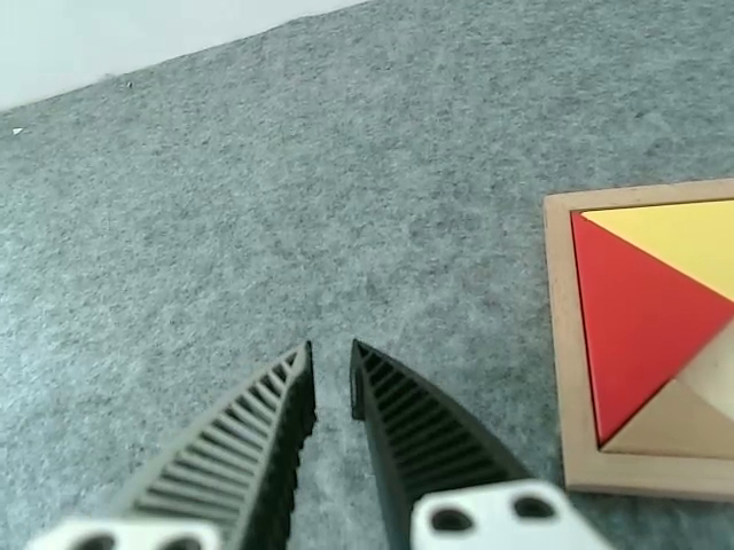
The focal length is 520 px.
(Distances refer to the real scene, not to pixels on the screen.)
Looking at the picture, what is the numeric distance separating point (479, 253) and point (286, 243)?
101 millimetres

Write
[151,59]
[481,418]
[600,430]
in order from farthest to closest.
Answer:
[151,59]
[481,418]
[600,430]

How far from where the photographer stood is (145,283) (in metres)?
0.285

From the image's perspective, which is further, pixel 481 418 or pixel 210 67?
pixel 210 67

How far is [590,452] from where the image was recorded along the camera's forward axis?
0.548 feet

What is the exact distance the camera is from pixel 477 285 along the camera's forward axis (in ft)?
0.728

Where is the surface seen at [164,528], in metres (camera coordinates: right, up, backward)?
(-0.027, -0.034, -0.071)

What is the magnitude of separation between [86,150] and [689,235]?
39.5cm

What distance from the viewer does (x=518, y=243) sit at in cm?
22.9

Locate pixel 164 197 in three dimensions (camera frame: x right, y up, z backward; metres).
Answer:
(-0.128, 0.051, -0.329)

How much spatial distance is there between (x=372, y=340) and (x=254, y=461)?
0.137 metres

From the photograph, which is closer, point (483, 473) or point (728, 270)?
point (483, 473)

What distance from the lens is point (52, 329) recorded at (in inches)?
11.18

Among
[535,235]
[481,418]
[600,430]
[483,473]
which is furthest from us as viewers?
[535,235]

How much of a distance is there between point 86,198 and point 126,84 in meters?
0.140

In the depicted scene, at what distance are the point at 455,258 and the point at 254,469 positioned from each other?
16.6cm

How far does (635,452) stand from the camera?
6.52 inches

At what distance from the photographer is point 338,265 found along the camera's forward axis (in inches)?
9.86

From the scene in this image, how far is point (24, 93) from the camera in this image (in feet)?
1.557

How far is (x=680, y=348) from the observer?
175 millimetres

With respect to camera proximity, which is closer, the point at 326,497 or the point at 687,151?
the point at 326,497

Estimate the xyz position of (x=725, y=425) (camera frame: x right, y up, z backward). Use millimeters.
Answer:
(114, -47, -164)

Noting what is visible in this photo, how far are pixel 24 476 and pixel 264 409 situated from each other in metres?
0.200
